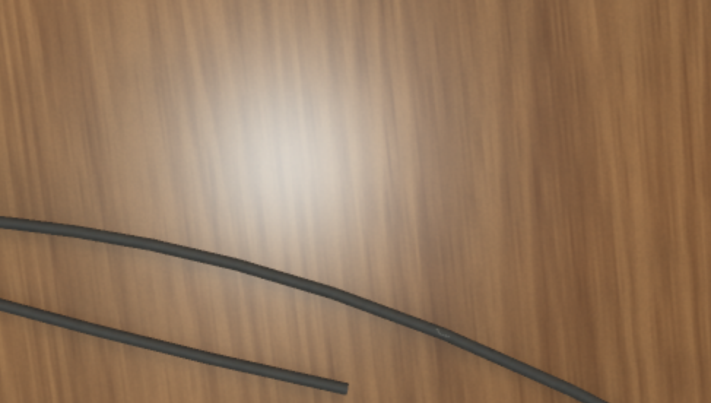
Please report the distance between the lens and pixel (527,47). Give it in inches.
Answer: Pixel (527,47) appears at a camera distance of 8.0 inches.
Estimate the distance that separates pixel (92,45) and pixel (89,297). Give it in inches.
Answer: A straight line from pixel (92,45) to pixel (89,297) would be 2.6 inches long.
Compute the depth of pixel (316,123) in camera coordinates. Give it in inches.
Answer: In this image, the depth of pixel (316,123) is roughly 7.9 inches.
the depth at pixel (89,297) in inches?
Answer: Seen from the camera, pixel (89,297) lies at a depth of 7.9 inches.
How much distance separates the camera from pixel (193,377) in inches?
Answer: Along the camera's viewing axis, pixel (193,377) is 8.1 inches out.
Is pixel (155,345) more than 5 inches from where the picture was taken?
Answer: Yes.
